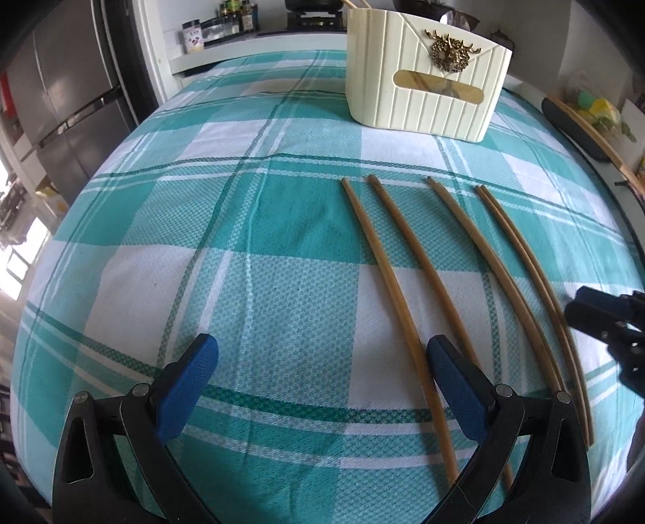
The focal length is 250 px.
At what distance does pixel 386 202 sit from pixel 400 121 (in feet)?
0.386

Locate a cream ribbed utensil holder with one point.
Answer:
(427,93)

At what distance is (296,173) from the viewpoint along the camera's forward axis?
0.580 feet

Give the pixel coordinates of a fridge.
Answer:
(68, 88)

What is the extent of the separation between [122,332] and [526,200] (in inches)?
13.27

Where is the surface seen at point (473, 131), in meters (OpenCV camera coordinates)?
(0.167, -0.148, 0.203)

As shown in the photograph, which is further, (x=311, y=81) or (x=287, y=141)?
(x=311, y=81)

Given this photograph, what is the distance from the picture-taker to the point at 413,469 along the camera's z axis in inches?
3.08

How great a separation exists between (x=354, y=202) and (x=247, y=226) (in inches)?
2.79

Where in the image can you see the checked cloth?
[201, 250]

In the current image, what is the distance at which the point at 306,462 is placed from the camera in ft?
0.273

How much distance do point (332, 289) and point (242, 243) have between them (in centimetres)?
6.1

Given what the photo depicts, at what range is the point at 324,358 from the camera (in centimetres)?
10.9

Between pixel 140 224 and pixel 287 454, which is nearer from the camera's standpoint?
pixel 287 454

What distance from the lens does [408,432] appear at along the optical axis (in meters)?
0.089

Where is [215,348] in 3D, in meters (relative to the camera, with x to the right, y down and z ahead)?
(-0.049, 0.038, 0.105)

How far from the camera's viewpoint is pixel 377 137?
207 millimetres

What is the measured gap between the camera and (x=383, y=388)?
0.101m

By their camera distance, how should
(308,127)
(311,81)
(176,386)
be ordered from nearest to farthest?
1. (176,386)
2. (308,127)
3. (311,81)

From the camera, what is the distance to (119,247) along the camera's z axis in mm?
145
